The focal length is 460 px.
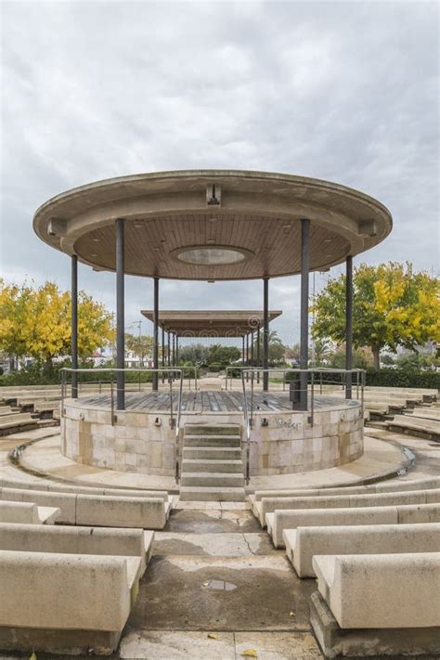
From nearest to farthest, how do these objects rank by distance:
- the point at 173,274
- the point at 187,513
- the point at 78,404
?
1. the point at 187,513
2. the point at 78,404
3. the point at 173,274

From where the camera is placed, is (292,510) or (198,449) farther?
(198,449)

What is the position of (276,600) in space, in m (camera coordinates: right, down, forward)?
(0.44, 2.10, 3.59)

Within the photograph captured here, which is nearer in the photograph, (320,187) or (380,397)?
(320,187)

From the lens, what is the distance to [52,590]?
9.14 ft

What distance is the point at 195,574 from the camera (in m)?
4.00

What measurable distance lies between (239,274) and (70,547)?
1624 centimetres

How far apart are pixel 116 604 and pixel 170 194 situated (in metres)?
8.45

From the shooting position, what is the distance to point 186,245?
14.0 m

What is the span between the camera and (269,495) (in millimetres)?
6852

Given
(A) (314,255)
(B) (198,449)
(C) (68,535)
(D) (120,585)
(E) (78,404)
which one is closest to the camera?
(D) (120,585)

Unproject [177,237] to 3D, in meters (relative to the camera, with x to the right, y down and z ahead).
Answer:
(-1.18, -2.59, 12.91)

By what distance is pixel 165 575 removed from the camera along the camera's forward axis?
398 centimetres

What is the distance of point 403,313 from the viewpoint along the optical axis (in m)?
24.2

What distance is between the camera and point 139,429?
9.29 m

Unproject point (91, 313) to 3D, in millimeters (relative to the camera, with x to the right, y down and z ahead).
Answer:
(-8350, -1085, 30000)

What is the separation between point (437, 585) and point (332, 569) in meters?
0.65

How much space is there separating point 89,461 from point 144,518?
4967 millimetres

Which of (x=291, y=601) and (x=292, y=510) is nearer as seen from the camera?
(x=291, y=601)

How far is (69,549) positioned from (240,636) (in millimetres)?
1439

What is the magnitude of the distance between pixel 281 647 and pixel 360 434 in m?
8.37

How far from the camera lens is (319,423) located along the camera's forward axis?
31.4ft

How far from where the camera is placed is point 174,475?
29.2 feet
